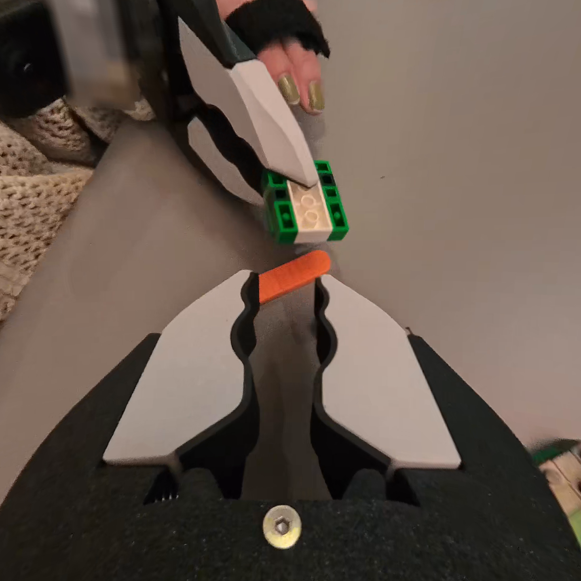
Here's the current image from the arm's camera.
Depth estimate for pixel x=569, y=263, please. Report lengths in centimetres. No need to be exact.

Its depth is about 16 cm.

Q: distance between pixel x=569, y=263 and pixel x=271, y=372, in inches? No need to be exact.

~6 in

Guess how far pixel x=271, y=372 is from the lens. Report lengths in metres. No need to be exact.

That's 0.17 m.

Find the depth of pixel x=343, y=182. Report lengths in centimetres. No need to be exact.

About 21 cm.

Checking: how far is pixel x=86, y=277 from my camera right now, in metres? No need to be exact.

The camera is 0.21 m from pixel x=86, y=277.

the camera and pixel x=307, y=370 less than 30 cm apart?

Yes.

